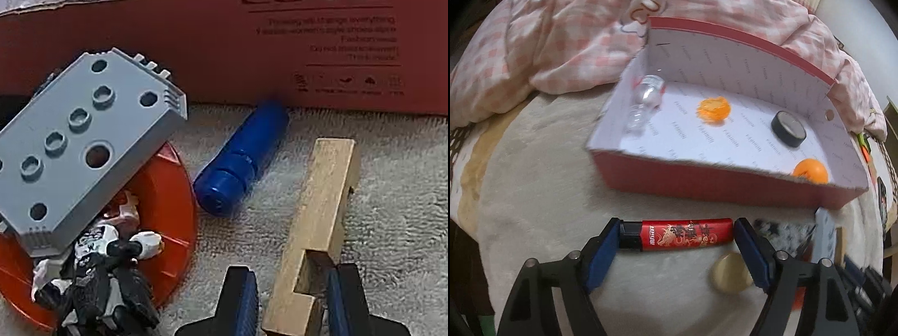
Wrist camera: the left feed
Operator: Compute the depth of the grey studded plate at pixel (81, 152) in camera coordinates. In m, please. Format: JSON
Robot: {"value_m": 0.129}
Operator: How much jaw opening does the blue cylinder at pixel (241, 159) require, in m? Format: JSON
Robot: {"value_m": 0.015}
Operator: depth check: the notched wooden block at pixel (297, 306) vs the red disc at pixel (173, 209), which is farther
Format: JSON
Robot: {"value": "red disc"}
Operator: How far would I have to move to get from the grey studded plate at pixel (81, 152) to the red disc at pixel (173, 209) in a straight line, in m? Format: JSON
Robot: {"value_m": 0.030}
